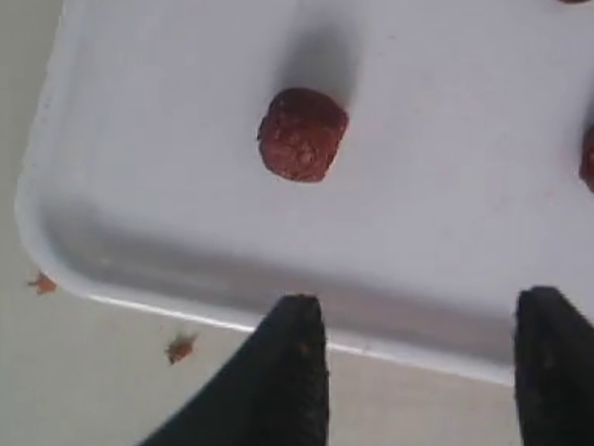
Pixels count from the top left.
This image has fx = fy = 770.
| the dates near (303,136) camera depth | 23 centimeters. |
